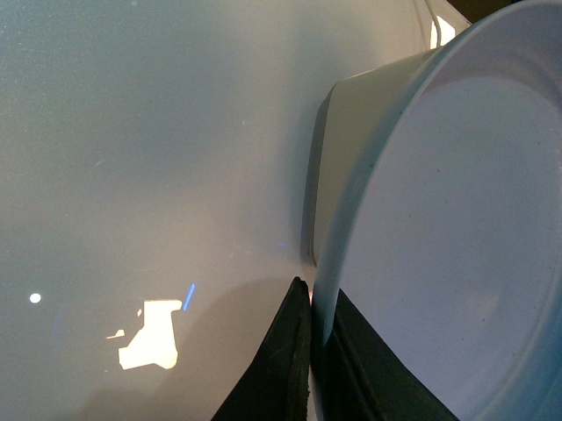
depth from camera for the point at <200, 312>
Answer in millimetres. Along the camera's viewing axis, the point at <200, 312> is 351 mm out.
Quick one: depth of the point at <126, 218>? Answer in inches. The depth of the point at <126, 218> is 12.1 in.
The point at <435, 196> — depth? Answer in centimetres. The depth of the point at <435, 196> is 13.3 cm.
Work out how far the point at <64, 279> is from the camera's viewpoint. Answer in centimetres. Measured from the camera, the point at <64, 279> is 28.0 cm away.
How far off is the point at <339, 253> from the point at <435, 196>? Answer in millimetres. The distance separating the point at <435, 196> and the point at <339, 253> is roughly 68 mm.
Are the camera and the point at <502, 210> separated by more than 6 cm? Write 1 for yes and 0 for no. 1
